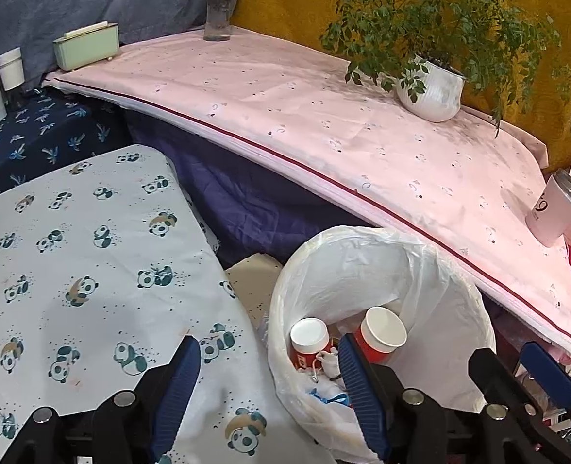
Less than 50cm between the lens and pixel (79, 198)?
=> Yes.
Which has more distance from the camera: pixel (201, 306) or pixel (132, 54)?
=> Depth comparison of pixel (132, 54) and pixel (201, 306): the farther is pixel (132, 54).
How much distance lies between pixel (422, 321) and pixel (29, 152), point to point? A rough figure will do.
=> The 3D distance between pixel (422, 321) and pixel (29, 152) comes to 82cm.
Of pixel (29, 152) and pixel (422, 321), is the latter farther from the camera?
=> No.
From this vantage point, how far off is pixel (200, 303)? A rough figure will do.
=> The depth at pixel (200, 303) is 25cm.
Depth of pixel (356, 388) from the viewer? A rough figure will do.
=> In this image, the depth of pixel (356, 388) is roughly 9cm.
